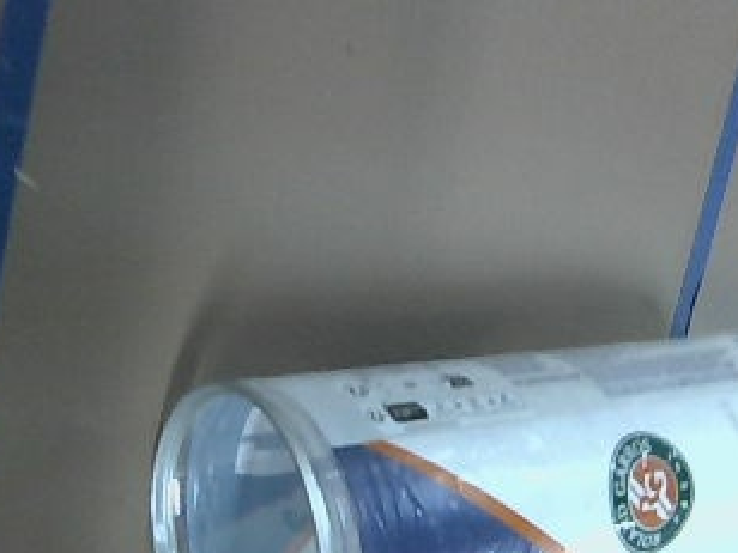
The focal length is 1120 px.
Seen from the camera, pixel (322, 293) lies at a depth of 0.295 m.
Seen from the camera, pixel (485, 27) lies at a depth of 0.310 m.
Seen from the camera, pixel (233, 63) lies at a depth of 0.267 m.
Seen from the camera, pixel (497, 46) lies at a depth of 0.313 m.
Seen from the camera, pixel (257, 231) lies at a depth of 0.279 m.
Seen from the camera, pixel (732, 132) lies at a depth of 0.380 m.
